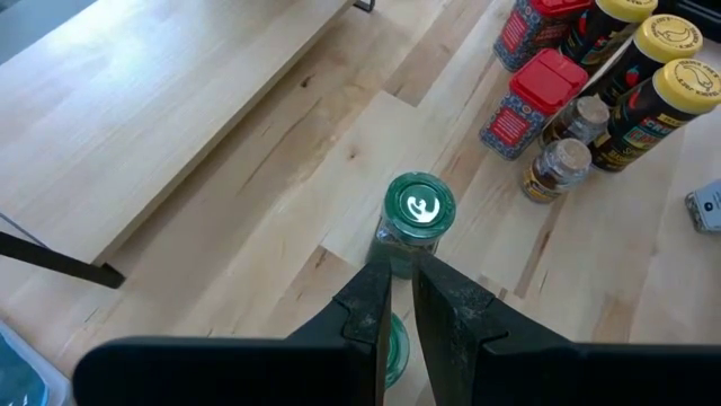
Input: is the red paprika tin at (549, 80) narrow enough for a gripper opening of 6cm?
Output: Yes
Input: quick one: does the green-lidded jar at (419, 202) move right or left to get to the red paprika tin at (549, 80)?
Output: Right
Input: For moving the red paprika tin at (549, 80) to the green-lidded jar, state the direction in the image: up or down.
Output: Down
